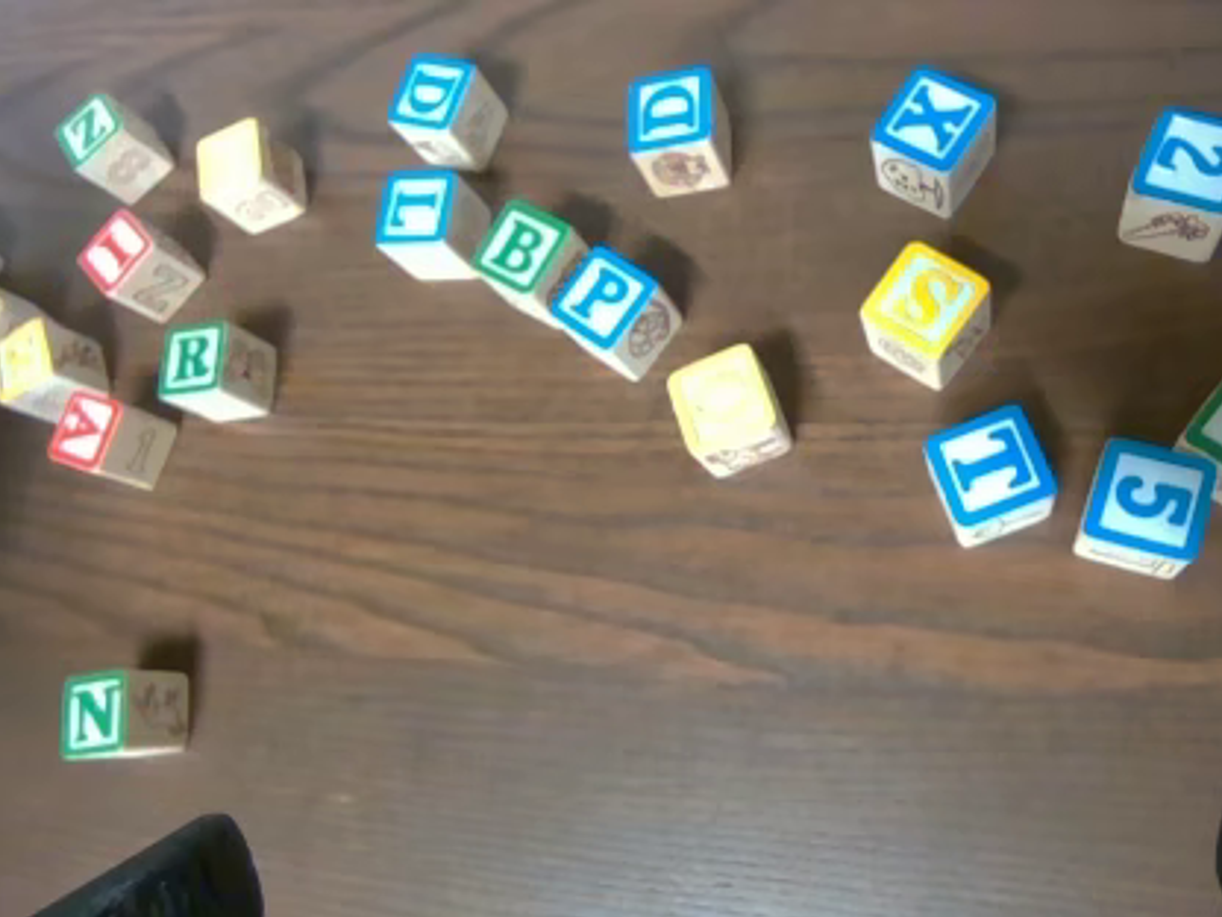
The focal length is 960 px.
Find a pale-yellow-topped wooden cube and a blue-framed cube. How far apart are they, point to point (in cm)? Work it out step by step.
Pale-yellow-topped wooden cube: pixel (251, 171), depth ≈ 38.4 cm
Blue-framed cube: pixel (988, 465), depth ≈ 27.7 cm
Offset in the image plane ≈ 29.5 cm
Depth offset = 38.4 - 27.7 = 10.7 cm
Distance = sqrt(offset in the image plane^2 + depth offset^2) = sqrt(29.5^2 + 10.7^2) = 31.4 cm
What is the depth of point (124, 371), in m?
0.420
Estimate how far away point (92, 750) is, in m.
0.346
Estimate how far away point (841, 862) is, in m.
0.294
